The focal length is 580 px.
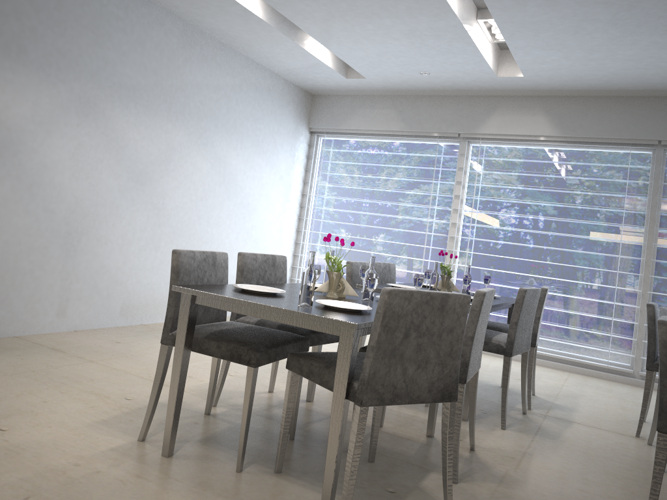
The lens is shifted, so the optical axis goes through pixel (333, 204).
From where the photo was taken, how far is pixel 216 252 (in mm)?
2596

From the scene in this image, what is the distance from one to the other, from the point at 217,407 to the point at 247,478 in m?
0.78

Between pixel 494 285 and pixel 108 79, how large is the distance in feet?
12.6

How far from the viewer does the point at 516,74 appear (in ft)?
16.5

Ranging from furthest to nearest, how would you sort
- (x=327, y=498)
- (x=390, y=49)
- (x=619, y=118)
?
(x=619, y=118)
(x=390, y=49)
(x=327, y=498)

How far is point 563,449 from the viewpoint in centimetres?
288

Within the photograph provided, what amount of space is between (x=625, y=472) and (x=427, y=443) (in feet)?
3.02

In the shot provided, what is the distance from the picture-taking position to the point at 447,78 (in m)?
5.34

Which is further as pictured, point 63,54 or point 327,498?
point 63,54

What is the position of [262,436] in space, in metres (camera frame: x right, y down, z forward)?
(-0.31, 1.00, 2.49)

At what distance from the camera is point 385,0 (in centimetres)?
382

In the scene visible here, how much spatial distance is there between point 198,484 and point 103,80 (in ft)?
10.0

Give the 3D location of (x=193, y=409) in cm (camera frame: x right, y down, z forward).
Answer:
(-66, 97, 273)

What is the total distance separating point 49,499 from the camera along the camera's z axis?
5.67ft

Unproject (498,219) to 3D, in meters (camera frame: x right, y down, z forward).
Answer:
(1.63, 0.14, 5.70)

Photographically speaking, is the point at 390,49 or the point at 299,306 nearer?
the point at 299,306

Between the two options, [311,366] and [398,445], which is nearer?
[311,366]

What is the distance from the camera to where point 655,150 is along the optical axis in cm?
511

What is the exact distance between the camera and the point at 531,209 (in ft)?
18.3

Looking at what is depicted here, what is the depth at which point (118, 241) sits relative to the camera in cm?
434

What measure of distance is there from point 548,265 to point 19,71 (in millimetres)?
4609

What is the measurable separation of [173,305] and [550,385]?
3.26m

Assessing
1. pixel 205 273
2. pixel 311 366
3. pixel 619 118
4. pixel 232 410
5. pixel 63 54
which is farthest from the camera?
pixel 619 118
